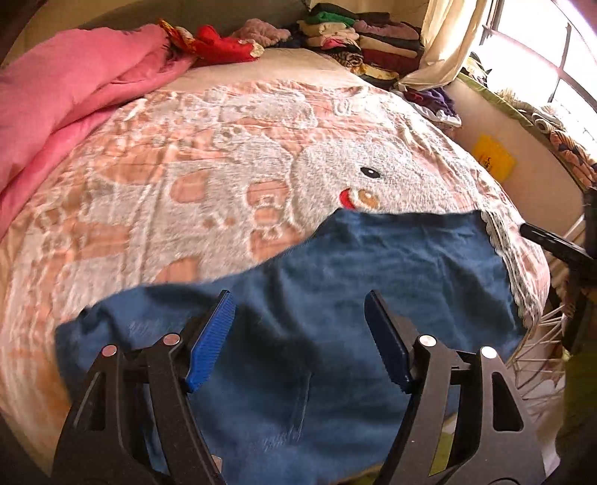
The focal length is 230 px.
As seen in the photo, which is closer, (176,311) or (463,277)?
(176,311)

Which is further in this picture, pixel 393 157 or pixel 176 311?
pixel 393 157

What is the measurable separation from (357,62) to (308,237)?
63.16 inches

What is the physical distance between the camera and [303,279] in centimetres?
17.3

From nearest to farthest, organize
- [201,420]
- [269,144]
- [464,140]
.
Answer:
[201,420]
[269,144]
[464,140]

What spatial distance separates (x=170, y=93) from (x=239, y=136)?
1.126 ft

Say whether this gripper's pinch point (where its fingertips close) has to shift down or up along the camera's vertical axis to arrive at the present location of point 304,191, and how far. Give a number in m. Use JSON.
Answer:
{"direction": "up", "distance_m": 0.089}

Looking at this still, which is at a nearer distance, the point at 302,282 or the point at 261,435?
the point at 261,435

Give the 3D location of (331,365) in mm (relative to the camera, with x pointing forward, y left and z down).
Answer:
(146, -24, 91)

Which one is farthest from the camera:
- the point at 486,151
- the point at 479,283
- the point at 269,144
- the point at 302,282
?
the point at 486,151

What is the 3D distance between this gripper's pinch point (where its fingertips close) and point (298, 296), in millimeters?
35

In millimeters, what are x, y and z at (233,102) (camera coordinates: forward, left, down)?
(413, 135, -289)

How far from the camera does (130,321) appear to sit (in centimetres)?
11.0

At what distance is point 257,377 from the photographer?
0.134 metres

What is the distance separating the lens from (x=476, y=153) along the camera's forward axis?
3.811 feet

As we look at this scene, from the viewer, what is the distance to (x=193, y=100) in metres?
0.387

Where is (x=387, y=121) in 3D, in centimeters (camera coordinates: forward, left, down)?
(46.7, -21.2, -27.9)

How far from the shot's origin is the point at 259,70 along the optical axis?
0.662m

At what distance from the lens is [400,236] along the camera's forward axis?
217mm

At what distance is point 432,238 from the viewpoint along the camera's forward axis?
0.225m

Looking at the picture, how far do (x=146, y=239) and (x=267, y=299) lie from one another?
0.468 feet

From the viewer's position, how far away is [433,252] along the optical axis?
0.213m

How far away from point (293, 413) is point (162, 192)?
0.256 metres

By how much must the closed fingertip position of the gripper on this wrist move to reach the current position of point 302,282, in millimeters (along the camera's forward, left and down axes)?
(41, -4, -2)

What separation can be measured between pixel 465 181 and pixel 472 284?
245 millimetres

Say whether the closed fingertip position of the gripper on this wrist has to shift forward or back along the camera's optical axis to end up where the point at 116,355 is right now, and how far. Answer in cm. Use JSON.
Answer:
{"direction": "back", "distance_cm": 7.4}

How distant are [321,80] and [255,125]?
0.473 m
